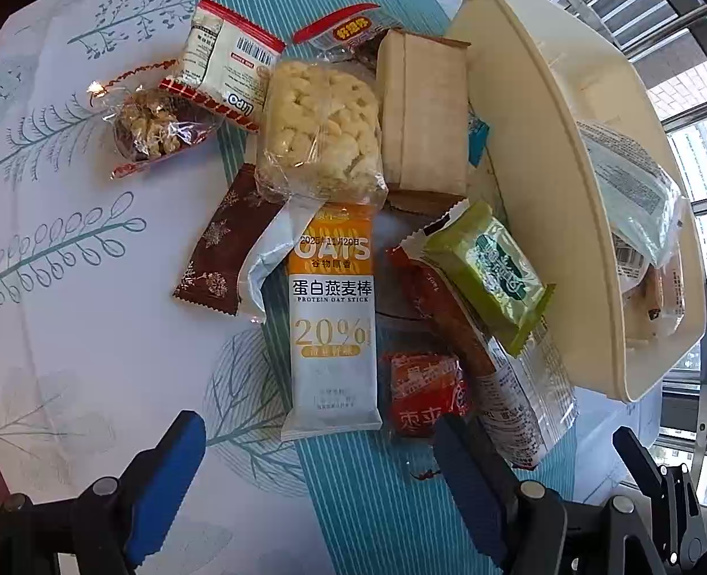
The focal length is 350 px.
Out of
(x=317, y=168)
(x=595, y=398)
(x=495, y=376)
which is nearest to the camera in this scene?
(x=317, y=168)

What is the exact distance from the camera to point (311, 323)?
0.551 feet

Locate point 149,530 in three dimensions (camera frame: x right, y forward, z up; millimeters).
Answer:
(-48, 59, -58)

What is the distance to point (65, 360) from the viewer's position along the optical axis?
0.465ft

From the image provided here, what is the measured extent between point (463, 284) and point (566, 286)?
8.3 centimetres

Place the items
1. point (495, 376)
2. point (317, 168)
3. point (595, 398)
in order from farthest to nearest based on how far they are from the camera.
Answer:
point (595, 398) > point (495, 376) > point (317, 168)

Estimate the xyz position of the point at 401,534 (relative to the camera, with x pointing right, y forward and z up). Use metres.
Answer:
(0.037, 0.190, -0.162)

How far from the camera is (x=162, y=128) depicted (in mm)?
144

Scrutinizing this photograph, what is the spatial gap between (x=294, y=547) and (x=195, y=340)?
0.457ft

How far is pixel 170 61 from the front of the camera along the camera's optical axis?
16.2cm

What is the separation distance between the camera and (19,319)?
0.438ft

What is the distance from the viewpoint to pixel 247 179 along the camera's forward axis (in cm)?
18.2

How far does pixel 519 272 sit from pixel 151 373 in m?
0.199

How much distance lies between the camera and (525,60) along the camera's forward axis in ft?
0.563

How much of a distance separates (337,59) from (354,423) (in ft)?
0.782

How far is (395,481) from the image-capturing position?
7.61 inches

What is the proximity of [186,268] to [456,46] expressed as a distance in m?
0.224

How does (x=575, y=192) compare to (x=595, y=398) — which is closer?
(x=575, y=192)

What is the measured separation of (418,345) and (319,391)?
71mm

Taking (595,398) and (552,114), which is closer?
(552,114)

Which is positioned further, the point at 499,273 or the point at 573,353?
the point at 573,353

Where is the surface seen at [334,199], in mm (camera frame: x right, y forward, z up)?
(-9, 168, 43)

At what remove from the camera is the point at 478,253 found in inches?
6.35
